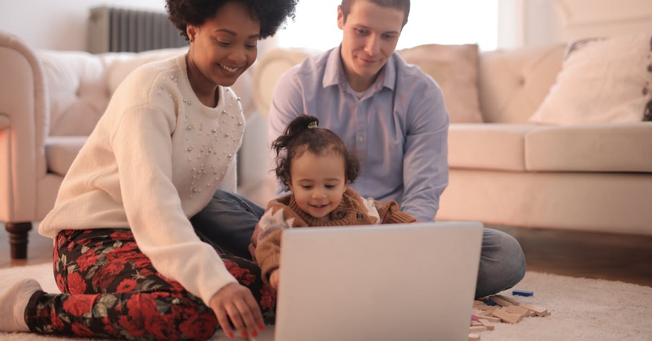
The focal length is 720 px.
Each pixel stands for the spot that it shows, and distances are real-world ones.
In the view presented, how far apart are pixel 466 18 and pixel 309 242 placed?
3447mm

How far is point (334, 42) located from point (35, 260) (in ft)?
8.87

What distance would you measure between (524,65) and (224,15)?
1933mm

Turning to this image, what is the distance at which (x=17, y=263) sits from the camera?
2.26 m

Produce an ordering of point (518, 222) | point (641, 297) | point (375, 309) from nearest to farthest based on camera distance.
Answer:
point (375, 309) → point (641, 297) → point (518, 222)

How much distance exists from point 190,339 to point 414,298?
44 cm

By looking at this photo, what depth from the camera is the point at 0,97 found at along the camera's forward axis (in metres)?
2.25

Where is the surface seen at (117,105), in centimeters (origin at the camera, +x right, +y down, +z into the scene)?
(-40, -12, 137)

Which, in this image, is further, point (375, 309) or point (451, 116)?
point (451, 116)

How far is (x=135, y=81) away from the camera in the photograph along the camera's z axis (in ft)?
4.52

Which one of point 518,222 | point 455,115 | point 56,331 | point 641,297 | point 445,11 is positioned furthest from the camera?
point 445,11

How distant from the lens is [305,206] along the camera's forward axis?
4.66 feet

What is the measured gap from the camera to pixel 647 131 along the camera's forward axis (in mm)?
2092

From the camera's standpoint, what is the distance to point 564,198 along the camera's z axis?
2240mm

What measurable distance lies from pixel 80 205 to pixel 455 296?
2.58ft

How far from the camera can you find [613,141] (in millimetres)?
2143

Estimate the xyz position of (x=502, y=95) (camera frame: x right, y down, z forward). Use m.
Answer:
(0.75, -0.31, 3.02)

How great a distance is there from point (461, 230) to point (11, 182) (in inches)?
68.3

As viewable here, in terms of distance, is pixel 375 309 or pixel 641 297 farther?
pixel 641 297

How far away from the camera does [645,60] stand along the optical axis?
2.56 metres

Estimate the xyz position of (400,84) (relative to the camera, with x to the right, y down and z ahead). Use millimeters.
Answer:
(197, -230, 1902)

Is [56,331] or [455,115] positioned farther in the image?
[455,115]

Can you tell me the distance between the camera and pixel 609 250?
103 inches
